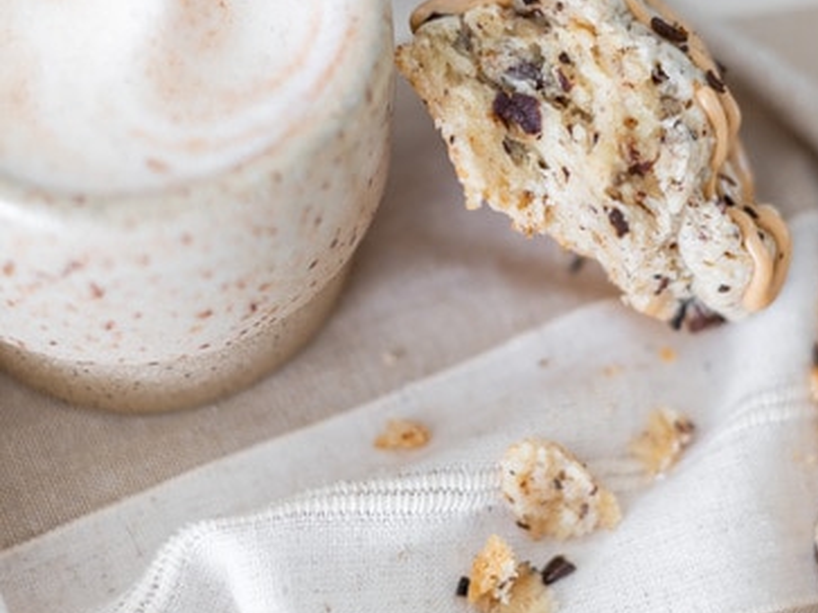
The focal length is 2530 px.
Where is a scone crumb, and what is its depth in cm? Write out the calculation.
Pixel: (555, 492)
Opposite edges: (503, 458), (611, 528)
Size in the image = √((611 − 503)² + (528 − 458)²) = 129 px
True size ≈ 2.2 cm
Depth = focal length × true size ÷ size in the image = 2530 × 2.2 ÷ 129 = 43.1 cm
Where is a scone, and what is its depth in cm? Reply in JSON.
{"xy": [600, 127], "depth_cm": 41.4}
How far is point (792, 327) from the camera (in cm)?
45.4
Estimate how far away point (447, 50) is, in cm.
41.7
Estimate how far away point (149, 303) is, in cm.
38.4
